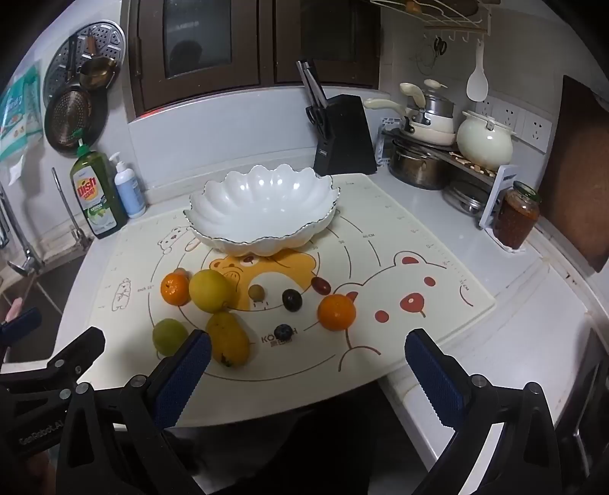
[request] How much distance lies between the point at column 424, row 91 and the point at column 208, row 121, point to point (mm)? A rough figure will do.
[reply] about 585 mm
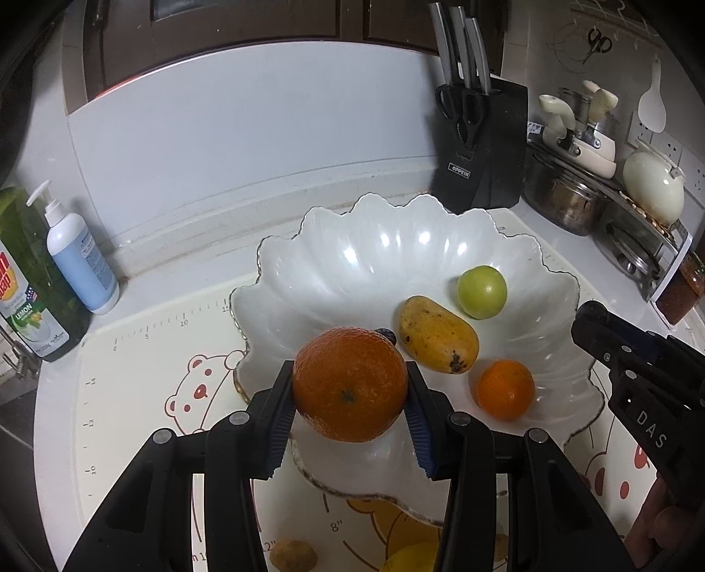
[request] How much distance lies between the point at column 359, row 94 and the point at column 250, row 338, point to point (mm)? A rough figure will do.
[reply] about 335 mm
